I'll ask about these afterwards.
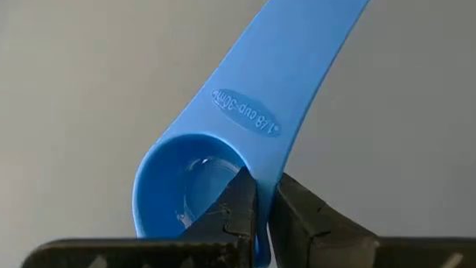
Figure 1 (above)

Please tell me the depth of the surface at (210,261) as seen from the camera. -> Roughly 3.6 centimetres
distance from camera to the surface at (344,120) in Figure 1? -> Roughly 19.7 centimetres
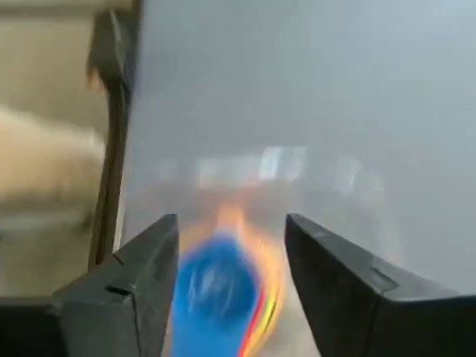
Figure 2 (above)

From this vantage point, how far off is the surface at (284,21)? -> Roughly 35.0 centimetres
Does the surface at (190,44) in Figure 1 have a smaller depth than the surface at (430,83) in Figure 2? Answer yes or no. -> Yes
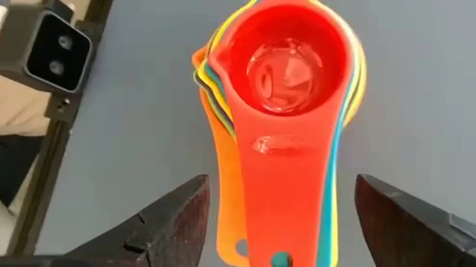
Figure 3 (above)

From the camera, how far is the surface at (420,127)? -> Roughly 20.2 centimetres
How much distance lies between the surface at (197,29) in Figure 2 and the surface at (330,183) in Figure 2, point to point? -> Roughly 21.3 centimetres
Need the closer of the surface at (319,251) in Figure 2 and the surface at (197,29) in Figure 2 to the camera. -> The surface at (319,251) in Figure 2
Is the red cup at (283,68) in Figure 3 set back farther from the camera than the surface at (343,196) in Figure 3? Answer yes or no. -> No
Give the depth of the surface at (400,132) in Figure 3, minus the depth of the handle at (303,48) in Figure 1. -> 11.0 centimetres
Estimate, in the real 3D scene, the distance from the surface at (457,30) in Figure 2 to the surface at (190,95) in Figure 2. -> Roughly 28.0 centimetres
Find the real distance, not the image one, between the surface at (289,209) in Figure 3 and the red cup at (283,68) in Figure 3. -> Roughly 7.3 centimetres
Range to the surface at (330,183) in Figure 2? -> Roughly 29.8 centimetres
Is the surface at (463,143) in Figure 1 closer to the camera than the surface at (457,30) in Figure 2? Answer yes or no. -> Yes
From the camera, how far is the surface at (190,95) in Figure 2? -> Roughly 32.3 centimetres
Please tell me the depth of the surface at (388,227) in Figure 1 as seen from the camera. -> Roughly 18.2 centimetres
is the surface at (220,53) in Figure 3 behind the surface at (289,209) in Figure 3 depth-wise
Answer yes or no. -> Yes
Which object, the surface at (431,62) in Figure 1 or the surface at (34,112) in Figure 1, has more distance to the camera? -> The surface at (34,112) in Figure 1
